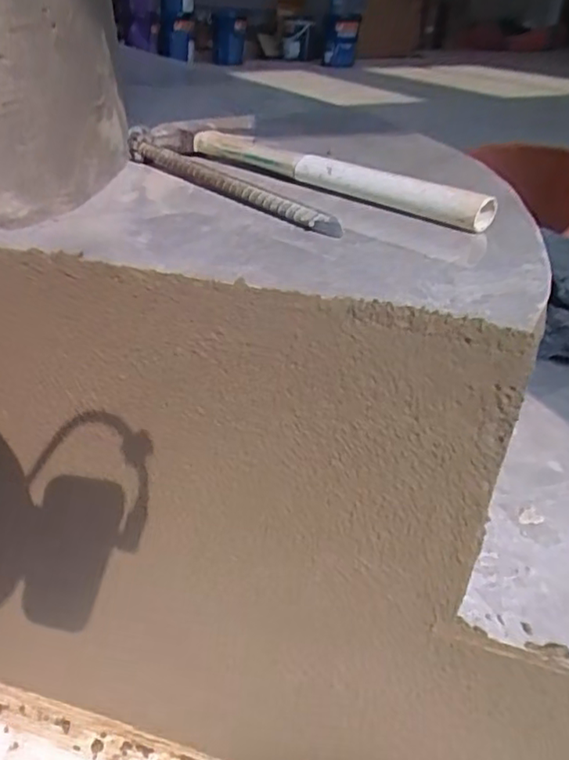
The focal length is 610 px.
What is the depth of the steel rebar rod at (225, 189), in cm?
39.8
